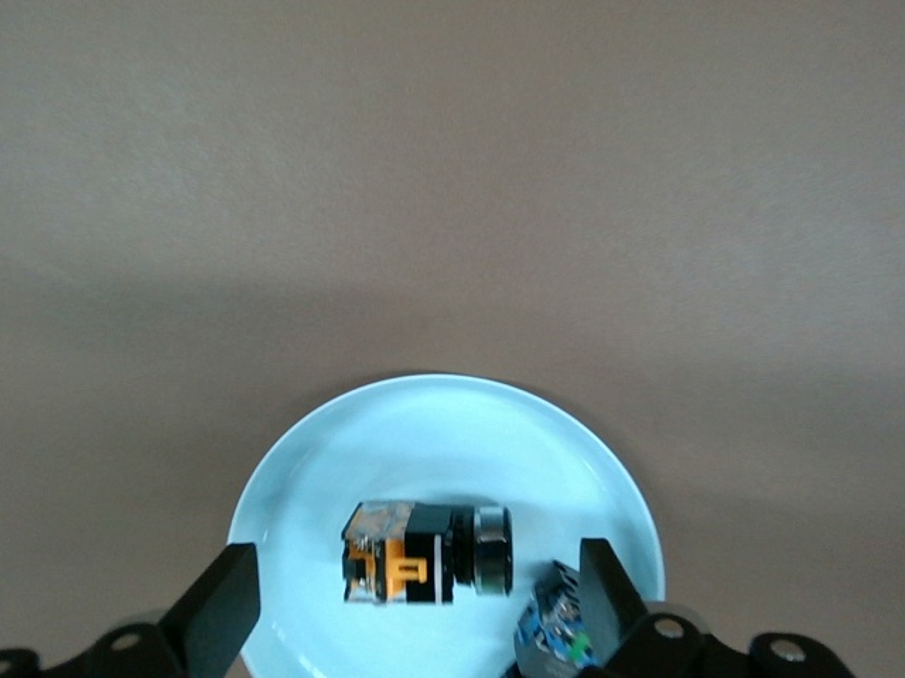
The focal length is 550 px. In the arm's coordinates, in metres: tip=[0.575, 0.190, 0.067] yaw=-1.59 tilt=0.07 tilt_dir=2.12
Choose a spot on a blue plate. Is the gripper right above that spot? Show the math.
Blue plate: at (434, 438)
Where the gripper would land: (443, 466)
Gap right in the image ≈ -0.004 m
Gap up in the image ≈ 0.012 m
Image right, in the arm's axes = (cos(yaw), sin(yaw)) = (cos(-1.59), sin(-1.59)) = (-0.019, -1.000)
Image up, in the arm's axes = (-sin(yaw), cos(yaw)) = (1.000, -0.019)
Move = gap right × image right + gap up × image up = -0.004 × (-0.019, -1.000) + 0.012 × (1.000, -0.019) = (0.012, 0.004) m
Target = tip + move = (0.575, 0.190) + (0.012, 0.004) = (0.587, 0.194) m
Length of the move = √(0.012² + 0.004²) = 0.013 m
Lined up (within 0.02 m)? 0.013 < 0.02, so yes
